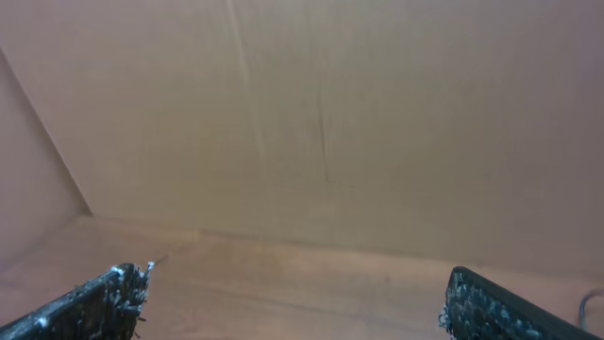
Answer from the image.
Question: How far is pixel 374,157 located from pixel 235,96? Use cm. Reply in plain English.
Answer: Straight line: 29.4 cm.

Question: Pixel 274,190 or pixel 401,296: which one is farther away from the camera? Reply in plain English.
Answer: That's pixel 274,190.

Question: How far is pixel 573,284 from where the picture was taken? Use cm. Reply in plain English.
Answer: Roughly 54.1 cm.

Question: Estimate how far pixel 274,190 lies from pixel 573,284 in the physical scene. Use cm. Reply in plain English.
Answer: About 58.7 cm apart.

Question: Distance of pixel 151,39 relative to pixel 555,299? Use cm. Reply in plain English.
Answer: Just about 88.4 cm.

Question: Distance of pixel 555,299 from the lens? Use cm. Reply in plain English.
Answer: Approximately 52.3 cm.

